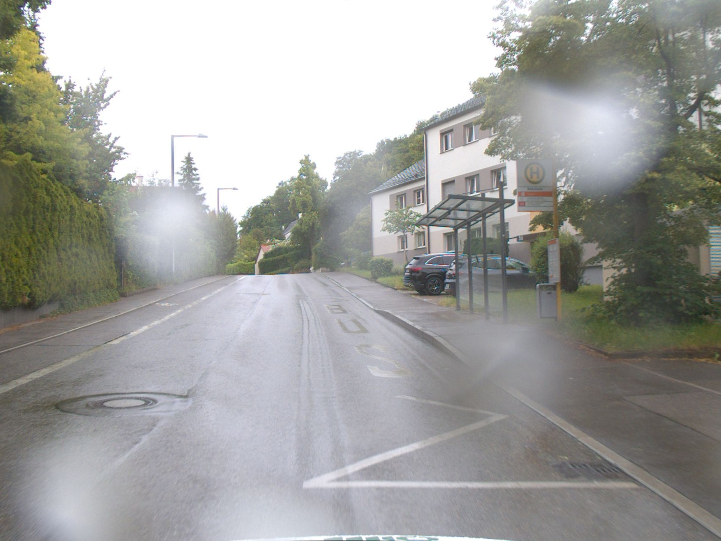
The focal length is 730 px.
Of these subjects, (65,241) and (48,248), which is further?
(65,241)

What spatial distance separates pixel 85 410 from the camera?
25.1ft

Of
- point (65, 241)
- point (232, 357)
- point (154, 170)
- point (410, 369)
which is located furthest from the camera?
point (154, 170)

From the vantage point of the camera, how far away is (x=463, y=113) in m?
40.3

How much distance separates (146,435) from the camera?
6596 millimetres

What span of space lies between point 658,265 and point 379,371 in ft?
17.9

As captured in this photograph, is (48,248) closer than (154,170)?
Yes

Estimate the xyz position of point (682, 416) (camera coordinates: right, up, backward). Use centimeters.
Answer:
(310, -134, -708)

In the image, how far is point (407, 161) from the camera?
210ft

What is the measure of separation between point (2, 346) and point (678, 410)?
1113 cm

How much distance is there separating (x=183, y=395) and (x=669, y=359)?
7094mm

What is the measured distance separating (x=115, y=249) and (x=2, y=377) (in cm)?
1688

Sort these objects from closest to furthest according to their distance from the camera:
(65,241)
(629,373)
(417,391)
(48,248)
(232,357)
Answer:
(417,391)
(629,373)
(232,357)
(48,248)
(65,241)

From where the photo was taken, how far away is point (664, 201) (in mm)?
14908

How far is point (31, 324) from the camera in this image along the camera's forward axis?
54.5ft

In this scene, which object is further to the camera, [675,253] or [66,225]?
[66,225]

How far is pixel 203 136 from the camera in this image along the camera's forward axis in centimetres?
4131

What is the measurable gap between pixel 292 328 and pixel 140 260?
622 inches

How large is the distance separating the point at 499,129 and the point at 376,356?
23.6ft

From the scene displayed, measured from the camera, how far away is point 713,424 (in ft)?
22.2

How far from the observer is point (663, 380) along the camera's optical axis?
8.97 m

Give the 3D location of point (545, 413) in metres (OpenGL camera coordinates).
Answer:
(1.95, -1.44, -7.73)

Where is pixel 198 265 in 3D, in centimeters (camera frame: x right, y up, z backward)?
(-1117, 32, -4972)
